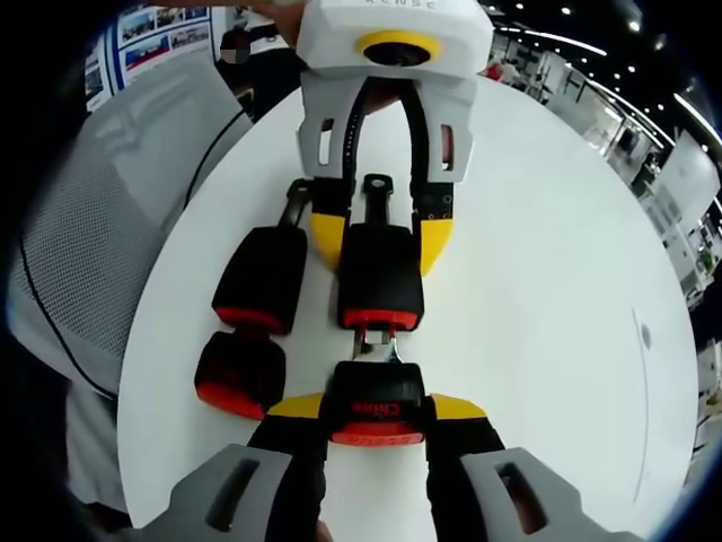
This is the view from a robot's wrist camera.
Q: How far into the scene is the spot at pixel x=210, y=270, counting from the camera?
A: 175 mm.
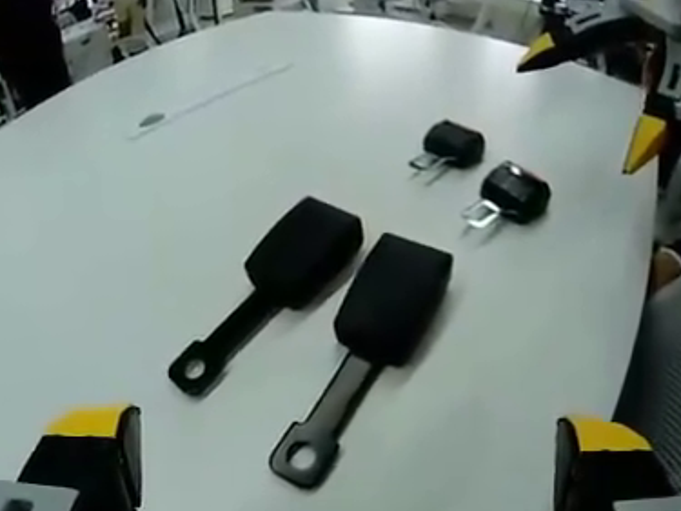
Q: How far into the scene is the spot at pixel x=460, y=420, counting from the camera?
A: 192 mm.
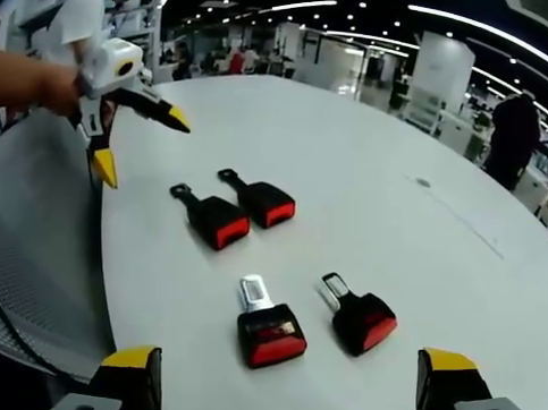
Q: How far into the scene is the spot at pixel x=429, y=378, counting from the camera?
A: 59 mm.
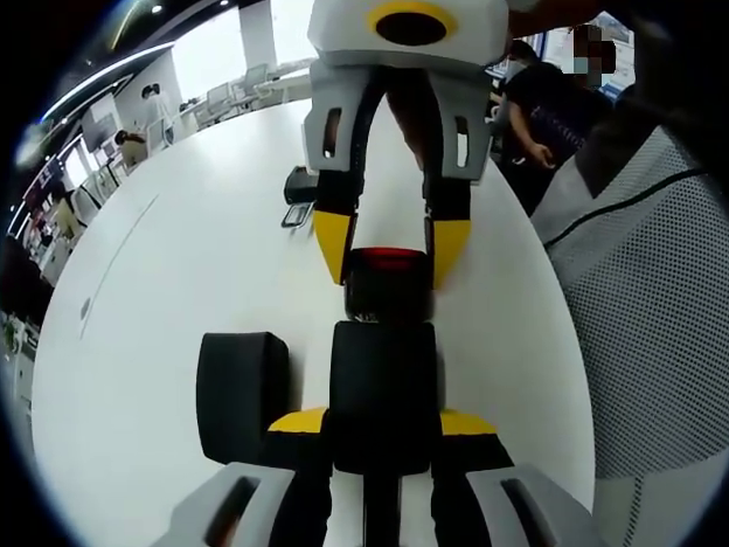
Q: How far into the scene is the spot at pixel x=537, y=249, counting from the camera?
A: 188 mm.
